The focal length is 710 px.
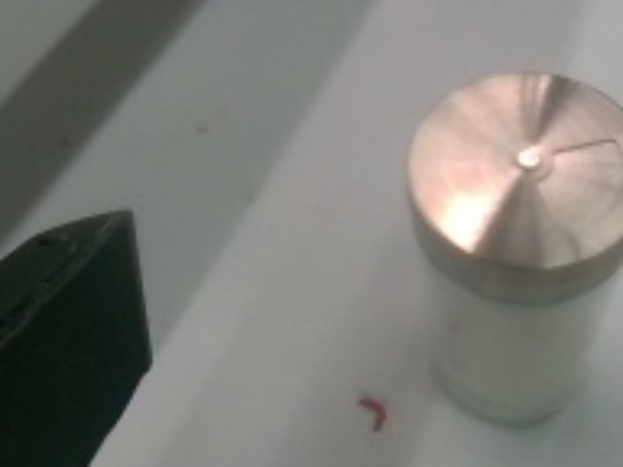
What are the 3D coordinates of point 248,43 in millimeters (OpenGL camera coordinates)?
(-32, 99, -369)

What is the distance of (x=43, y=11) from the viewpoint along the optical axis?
0.407 meters

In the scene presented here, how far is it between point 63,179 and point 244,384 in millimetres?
136

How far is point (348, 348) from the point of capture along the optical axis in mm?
278

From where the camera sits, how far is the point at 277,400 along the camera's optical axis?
0.897 ft

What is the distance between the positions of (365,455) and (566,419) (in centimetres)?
7.4

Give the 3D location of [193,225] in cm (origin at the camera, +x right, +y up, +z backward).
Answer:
(-5.1, 0.4, -31.8)

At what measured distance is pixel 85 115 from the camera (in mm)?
360

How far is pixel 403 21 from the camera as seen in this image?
359mm

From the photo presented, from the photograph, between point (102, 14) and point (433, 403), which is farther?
point (102, 14)

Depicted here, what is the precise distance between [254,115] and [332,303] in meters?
0.108

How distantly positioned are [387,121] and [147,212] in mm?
117

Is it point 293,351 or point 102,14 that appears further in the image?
point 102,14

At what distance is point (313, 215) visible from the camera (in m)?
0.310

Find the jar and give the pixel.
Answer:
(530, 254)

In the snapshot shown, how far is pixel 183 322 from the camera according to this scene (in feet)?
0.973

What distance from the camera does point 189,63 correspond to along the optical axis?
0.368 meters
